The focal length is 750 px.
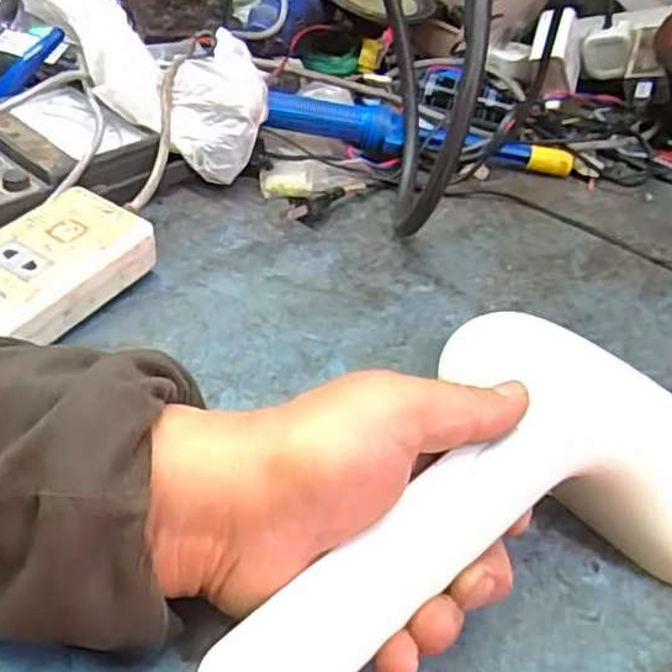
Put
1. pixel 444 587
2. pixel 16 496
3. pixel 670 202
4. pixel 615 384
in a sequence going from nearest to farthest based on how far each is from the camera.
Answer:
pixel 16 496
pixel 444 587
pixel 615 384
pixel 670 202

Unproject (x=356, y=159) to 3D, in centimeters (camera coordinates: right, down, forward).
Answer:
(1.6, -13.4, 56.0)

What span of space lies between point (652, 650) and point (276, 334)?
0.235 m

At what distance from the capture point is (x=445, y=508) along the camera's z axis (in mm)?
283

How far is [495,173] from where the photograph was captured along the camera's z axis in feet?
1.942

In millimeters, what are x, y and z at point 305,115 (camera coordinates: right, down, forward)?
(-23, -168, 556)

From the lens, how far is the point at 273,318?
0.439m

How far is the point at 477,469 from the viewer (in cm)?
29.1

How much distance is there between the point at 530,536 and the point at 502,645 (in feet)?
0.175

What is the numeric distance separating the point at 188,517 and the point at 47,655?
8.6cm

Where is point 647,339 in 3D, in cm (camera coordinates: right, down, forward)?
(18.8, 0.2, 46.3)

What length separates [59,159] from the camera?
453 millimetres

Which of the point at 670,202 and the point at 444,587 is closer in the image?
the point at 444,587

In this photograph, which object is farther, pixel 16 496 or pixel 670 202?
pixel 670 202

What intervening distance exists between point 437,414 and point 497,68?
0.492 metres

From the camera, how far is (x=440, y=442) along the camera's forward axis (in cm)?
27.9

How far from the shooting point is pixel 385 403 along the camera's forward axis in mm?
264

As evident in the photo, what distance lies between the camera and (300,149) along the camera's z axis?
0.565m

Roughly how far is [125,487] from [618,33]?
23.16 inches

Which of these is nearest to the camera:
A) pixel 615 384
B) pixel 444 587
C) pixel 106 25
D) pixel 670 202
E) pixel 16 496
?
pixel 16 496

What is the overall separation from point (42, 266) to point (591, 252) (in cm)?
35.7

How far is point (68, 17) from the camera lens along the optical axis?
505 mm

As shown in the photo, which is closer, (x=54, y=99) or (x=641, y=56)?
(x=54, y=99)
